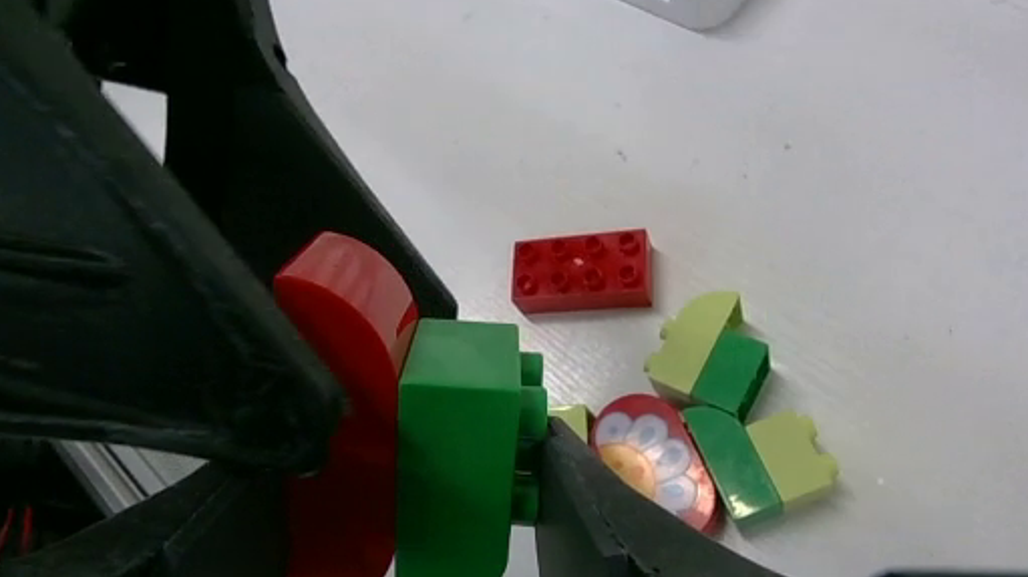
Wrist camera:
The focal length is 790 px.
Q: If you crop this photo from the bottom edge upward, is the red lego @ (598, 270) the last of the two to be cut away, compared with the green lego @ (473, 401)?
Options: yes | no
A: yes
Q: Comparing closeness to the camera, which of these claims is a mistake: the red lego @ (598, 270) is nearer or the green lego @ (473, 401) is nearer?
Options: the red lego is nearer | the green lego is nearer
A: the red lego is nearer
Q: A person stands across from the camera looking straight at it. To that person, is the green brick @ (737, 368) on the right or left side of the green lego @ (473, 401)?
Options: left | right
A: left
